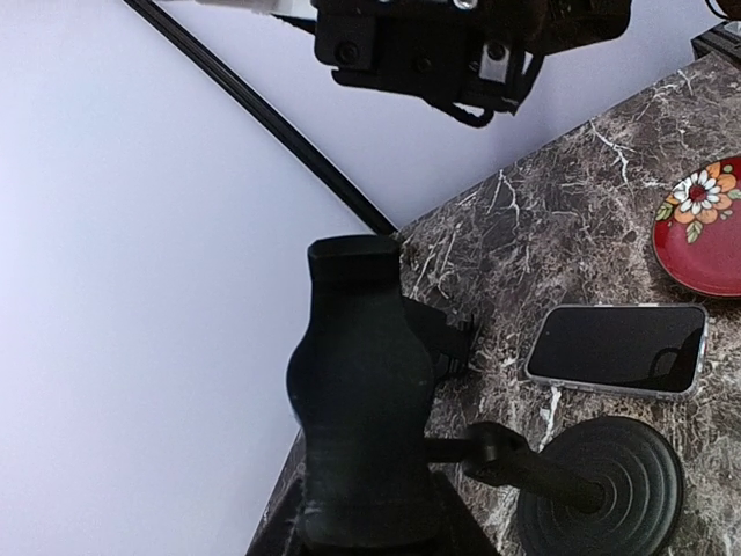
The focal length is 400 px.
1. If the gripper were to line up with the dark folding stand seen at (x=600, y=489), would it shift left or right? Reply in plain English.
Right, no doubt.
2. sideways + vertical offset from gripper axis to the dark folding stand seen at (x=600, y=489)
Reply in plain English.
It's 147 millimeters to the right and 112 millimeters down in the gripper's frame.
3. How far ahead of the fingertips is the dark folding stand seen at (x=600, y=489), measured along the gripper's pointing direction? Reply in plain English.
62 millimeters along the approach axis.
